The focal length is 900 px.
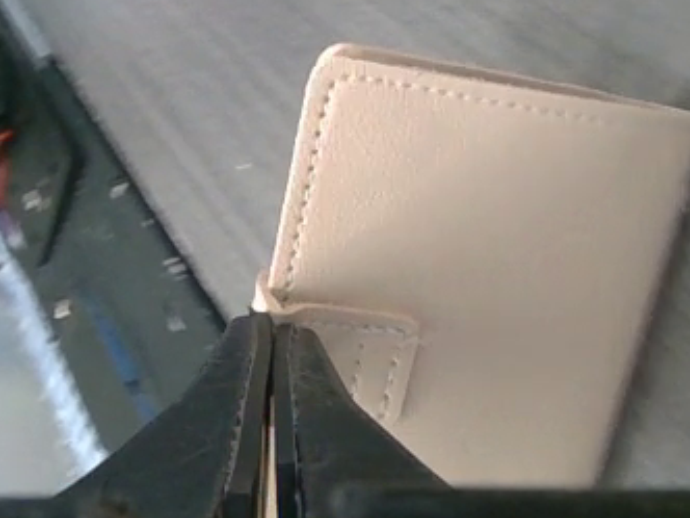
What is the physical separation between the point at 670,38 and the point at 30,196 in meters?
0.33

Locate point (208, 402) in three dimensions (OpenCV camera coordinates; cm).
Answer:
(-1.6, 1.7, 10.3)

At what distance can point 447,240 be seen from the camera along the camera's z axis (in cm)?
15.3

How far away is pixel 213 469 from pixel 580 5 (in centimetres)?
14.5

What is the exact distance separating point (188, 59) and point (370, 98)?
0.20 metres

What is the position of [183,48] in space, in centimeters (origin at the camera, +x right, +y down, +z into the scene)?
(-5.9, -7.7, 32.4)

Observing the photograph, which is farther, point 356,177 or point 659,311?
point 659,311

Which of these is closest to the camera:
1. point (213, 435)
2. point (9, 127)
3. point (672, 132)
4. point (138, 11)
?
point (213, 435)

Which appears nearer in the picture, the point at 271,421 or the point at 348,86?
the point at 271,421

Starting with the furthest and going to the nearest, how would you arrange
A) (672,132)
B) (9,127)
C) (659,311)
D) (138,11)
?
(9,127), (138,11), (659,311), (672,132)

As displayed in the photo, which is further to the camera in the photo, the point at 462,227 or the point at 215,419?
the point at 462,227

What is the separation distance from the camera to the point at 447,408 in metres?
0.16

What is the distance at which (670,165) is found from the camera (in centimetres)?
16.3

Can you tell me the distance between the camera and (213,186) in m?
0.31

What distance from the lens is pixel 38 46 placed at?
438mm

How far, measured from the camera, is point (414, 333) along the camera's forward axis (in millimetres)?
156

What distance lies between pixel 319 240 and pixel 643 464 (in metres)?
0.09

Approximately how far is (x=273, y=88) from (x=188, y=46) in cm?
5.9

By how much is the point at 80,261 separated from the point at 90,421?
0.233ft

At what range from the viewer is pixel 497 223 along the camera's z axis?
6.07 inches

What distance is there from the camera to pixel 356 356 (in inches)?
6.08

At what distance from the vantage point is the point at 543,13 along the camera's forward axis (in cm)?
20.0

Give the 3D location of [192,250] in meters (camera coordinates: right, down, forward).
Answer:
(-0.056, -0.003, 0.323)
